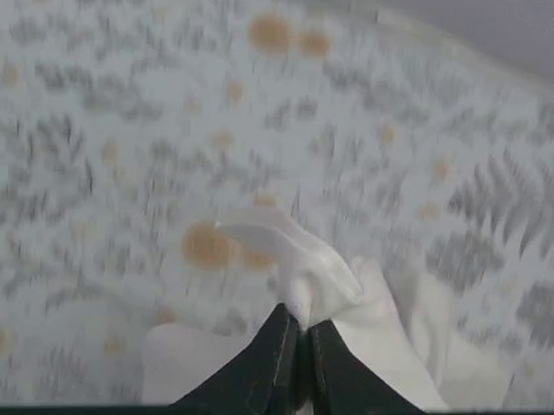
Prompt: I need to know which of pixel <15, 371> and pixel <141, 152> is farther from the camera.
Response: Farther: pixel <141, 152>

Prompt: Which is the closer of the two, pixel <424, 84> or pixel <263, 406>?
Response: That would be pixel <263, 406>.

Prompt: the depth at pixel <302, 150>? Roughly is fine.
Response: Approximately 453 millimeters.

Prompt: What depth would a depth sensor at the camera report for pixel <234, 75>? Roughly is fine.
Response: It's roughly 464 millimeters from the lens.

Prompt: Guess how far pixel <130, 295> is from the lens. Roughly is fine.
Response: 396 millimeters.

